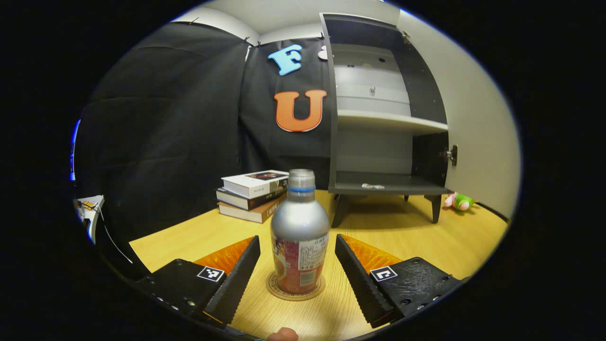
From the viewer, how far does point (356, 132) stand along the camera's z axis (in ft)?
1.817

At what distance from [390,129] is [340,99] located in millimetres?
277

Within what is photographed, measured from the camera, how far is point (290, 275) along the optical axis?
0.137 meters

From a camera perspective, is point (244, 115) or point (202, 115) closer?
point (202, 115)

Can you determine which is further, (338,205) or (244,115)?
(244,115)

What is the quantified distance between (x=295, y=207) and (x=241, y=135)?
900 mm

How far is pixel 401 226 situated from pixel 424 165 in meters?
0.279

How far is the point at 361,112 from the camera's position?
31.0 centimetres

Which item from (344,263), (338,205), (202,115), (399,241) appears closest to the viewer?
(344,263)

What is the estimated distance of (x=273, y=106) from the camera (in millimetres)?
838

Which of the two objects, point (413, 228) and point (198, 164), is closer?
point (413, 228)

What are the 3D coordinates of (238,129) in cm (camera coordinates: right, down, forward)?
(-41.3, -31.5, 89.7)

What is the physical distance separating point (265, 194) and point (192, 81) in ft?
2.838

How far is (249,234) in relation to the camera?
36.1cm

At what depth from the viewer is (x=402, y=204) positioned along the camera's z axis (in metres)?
0.527

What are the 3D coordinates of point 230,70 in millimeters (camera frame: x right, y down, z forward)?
(-498, -803, 744)

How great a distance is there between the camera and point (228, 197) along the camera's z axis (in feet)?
1.453

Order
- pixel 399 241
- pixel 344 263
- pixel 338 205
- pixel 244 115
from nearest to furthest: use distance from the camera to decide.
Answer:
pixel 344 263 → pixel 399 241 → pixel 338 205 → pixel 244 115

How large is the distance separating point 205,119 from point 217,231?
2.323ft

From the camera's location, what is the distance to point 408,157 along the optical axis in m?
0.525

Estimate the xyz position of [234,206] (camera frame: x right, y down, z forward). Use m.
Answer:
(-0.217, 0.126, 0.444)

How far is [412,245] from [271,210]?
447 mm

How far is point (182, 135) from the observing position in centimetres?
60.0
